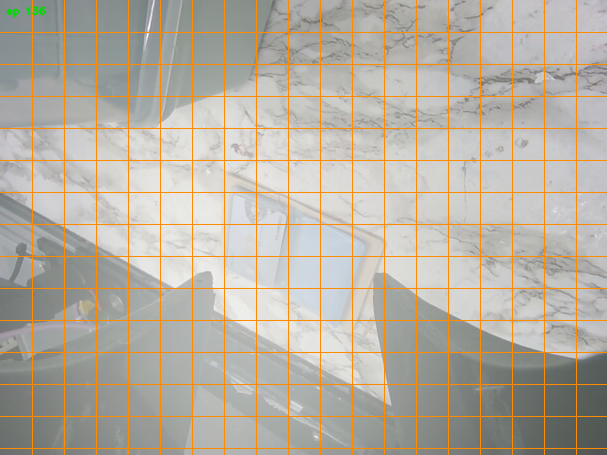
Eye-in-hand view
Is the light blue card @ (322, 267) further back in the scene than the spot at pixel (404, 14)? yes
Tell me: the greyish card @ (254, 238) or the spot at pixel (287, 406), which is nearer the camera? the greyish card @ (254, 238)
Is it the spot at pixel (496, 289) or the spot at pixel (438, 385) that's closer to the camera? the spot at pixel (438, 385)
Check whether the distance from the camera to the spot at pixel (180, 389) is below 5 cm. no
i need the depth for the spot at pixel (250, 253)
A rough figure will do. approximately 36 cm
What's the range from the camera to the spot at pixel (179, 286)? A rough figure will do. approximately 12 cm
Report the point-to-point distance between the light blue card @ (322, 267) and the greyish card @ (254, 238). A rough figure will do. approximately 7 cm
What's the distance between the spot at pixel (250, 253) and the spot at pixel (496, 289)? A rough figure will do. approximately 21 cm
